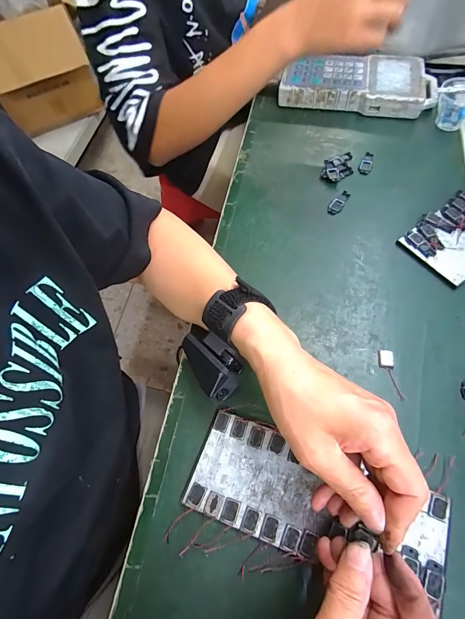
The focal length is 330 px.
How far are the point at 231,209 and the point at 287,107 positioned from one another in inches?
8.26

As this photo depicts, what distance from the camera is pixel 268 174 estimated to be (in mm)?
440

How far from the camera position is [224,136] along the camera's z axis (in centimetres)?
68.8

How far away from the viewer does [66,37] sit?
1.07 m

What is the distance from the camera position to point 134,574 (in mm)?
250

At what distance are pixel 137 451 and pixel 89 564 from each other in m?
0.12

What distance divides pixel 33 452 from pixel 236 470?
15.7 centimetres

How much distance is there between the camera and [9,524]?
0.22m

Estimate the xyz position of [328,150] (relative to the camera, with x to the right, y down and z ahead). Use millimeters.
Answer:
(133, -218, 447)

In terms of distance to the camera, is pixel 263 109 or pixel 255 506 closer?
pixel 255 506

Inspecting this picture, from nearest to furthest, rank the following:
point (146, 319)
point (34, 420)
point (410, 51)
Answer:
1. point (34, 420)
2. point (410, 51)
3. point (146, 319)

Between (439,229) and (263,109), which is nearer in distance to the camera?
(439,229)

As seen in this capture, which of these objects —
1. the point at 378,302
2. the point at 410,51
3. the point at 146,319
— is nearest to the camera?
the point at 378,302

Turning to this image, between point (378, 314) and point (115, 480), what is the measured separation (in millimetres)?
344

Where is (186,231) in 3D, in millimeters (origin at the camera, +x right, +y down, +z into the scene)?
(-45, -79, 334)

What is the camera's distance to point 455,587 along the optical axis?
227 mm

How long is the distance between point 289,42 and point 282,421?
43.8 centimetres

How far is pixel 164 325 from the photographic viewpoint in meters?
1.16

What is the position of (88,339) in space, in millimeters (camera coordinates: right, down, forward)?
(-133, 29, 308)

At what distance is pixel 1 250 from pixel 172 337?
92.2 cm

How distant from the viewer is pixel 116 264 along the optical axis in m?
0.32

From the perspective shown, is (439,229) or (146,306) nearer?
(439,229)

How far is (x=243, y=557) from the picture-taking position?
0.25m
